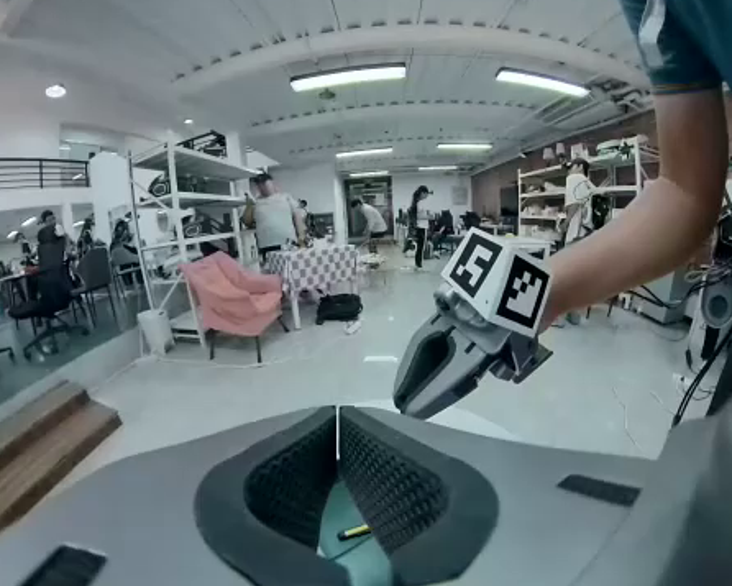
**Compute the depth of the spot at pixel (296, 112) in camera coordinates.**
I'd say 4.3 metres.

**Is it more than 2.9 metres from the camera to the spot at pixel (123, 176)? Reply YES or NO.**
YES

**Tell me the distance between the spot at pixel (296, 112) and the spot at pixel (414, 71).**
Straight line: 2.5 metres.

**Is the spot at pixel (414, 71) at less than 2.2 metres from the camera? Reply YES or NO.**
NO

